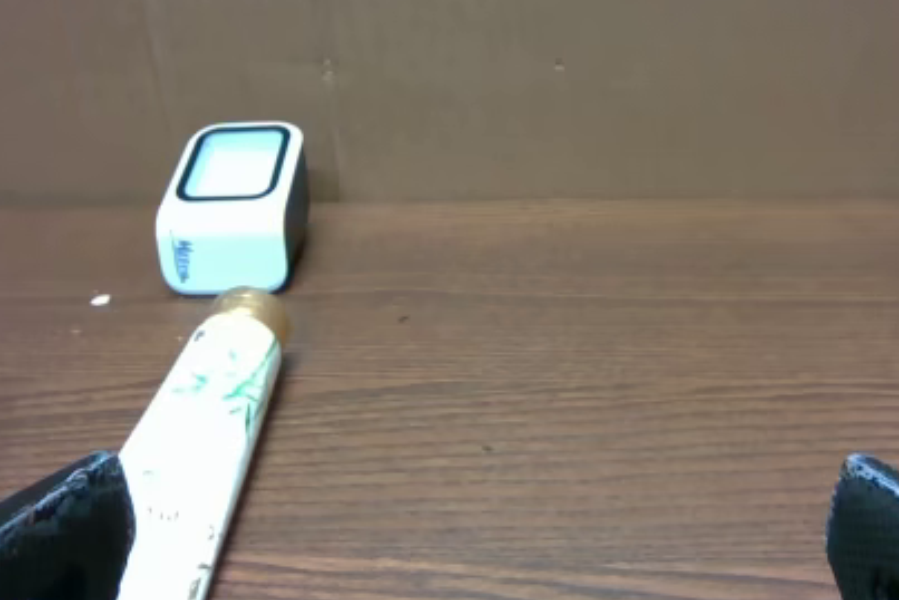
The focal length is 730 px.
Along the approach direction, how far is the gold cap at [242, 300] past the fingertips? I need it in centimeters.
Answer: Close to 29.7 centimeters.
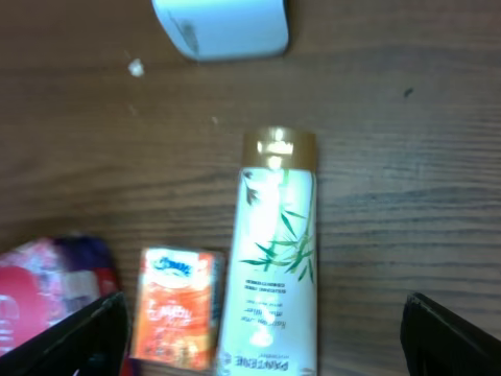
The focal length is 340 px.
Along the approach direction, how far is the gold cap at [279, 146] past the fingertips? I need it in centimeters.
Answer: Close to 12.9 centimeters.
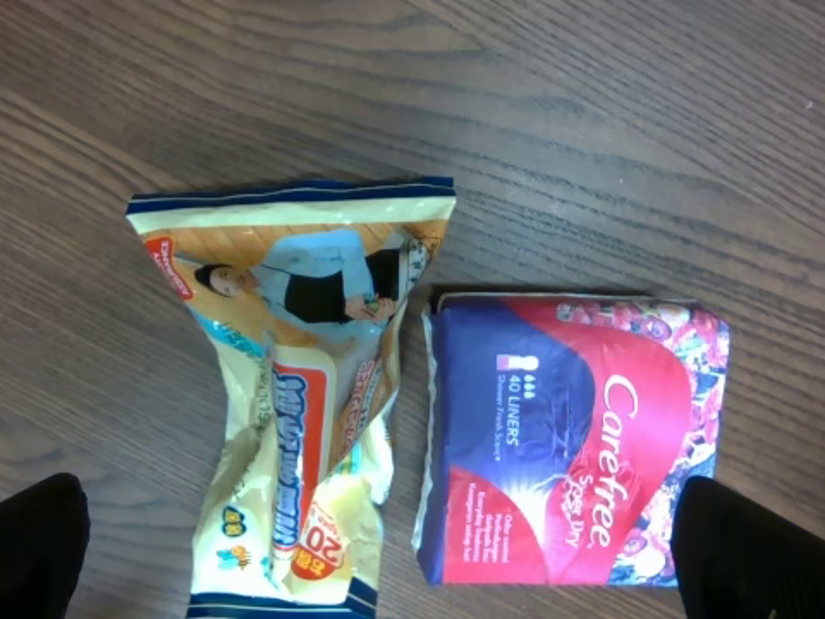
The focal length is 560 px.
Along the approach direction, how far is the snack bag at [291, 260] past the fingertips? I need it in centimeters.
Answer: Close to 13.4 centimeters.
